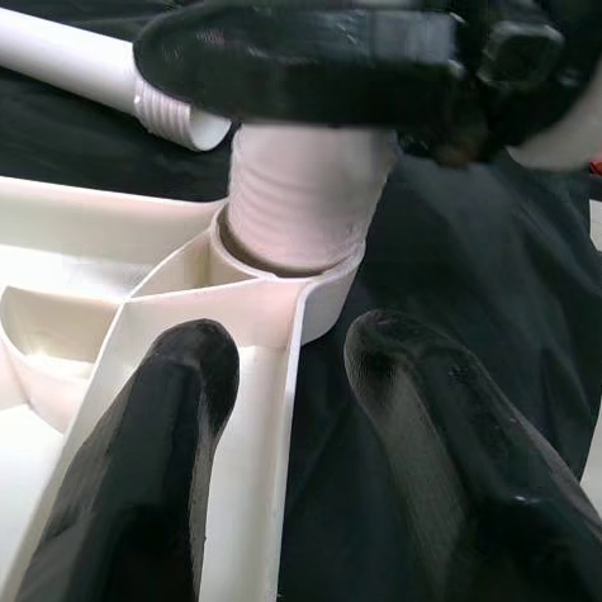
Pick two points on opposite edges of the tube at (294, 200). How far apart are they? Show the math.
Real size ≈ 4.4 cm
Opposite edges: (229, 198), (375, 203)
Apparent size = √((375 − 229)² + (203 − 198)²) = 146 px
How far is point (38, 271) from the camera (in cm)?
19.5
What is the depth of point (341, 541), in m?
0.132
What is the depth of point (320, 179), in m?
0.136
